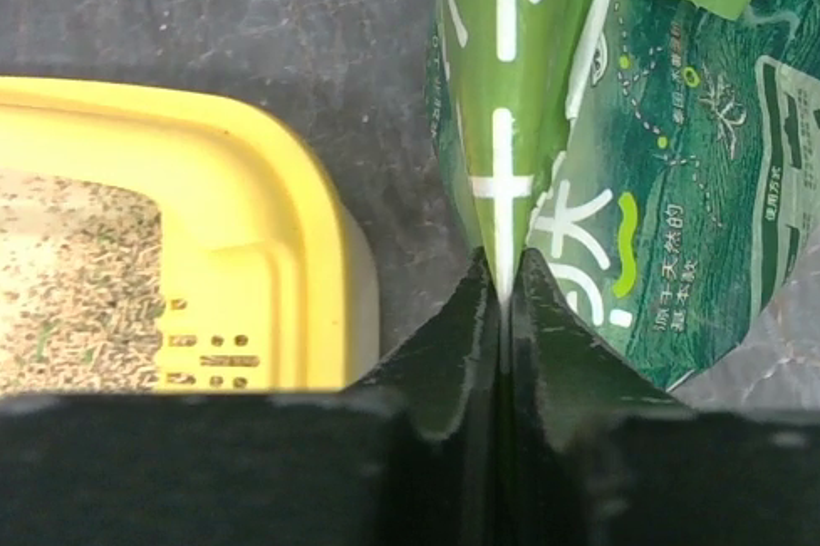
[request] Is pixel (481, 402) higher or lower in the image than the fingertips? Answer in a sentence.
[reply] Pixel (481, 402) is lower in the image.
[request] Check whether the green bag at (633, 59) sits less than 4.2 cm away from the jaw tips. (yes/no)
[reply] no
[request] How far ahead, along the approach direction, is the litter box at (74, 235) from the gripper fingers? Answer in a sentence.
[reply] Looking down the gripper's axis, the fingertips are behind the litter box by 12.7 cm.
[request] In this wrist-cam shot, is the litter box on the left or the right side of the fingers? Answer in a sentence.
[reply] From the hand's current position, the litter box is to the left.
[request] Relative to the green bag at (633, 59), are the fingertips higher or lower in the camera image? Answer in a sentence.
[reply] In the camera image, the fingertips appear lower than the green bag at (633, 59).
